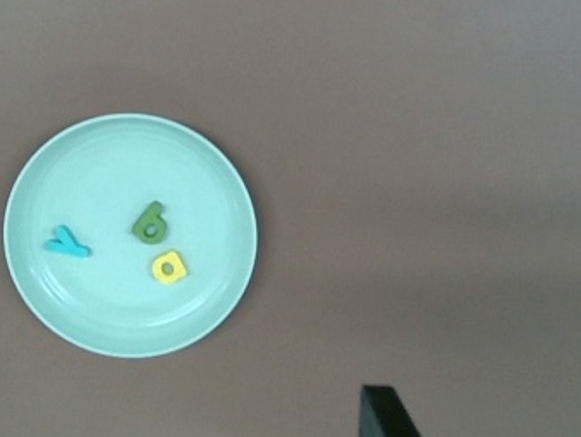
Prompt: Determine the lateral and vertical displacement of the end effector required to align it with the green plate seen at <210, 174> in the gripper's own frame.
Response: 1.2cm right / 0.4cm up

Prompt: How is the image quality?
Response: Slightly soft, with dull, even lighting.

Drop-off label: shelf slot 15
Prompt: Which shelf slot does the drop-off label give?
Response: The drop-off label gives shelf slot 15.

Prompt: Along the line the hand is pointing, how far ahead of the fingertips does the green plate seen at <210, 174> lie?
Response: 36.8cm

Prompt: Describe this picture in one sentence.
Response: A light teal plate holding three small character-shaped pieces sits on a plain brownish surface, with a dark object poking in at the bottom edge.

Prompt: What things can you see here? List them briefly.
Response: There is a round plate, three small colorful letter- or number-shaped pieces, a brownish surface and a dark object at the bottom edge.

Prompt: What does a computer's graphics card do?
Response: A graphics card processes and produces the images shown on a computer's display.

